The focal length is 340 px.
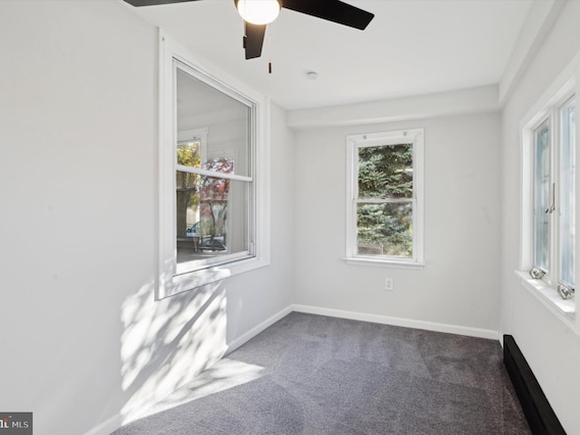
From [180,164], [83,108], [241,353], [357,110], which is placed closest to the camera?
[83,108]

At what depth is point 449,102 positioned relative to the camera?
353 centimetres

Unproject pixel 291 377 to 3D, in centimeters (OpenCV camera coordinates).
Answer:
(1, 127, 273)

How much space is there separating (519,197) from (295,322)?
2.59 m

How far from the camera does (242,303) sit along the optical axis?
338 centimetres

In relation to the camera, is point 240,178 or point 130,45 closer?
point 130,45

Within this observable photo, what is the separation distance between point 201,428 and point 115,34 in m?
2.44

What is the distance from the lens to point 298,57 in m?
2.77

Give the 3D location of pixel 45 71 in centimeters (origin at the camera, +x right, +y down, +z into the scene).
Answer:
(-121, -72, 169)

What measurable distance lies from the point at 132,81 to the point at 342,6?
143 cm

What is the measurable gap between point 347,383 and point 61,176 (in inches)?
93.4

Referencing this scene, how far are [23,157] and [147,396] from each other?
1.66 m

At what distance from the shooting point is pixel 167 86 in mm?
2405

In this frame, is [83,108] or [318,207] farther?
[318,207]

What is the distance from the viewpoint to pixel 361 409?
2.30 metres

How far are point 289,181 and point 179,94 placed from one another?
1.96 meters

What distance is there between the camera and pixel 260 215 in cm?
369

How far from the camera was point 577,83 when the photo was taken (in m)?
1.56

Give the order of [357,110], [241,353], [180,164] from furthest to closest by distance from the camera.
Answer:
[357,110] > [241,353] > [180,164]

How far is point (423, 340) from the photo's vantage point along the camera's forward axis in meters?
3.50

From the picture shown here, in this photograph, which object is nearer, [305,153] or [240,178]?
[240,178]

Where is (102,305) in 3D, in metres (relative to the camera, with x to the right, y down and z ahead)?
(-1.09, 0.51, 1.99)

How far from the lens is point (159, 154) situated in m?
2.34
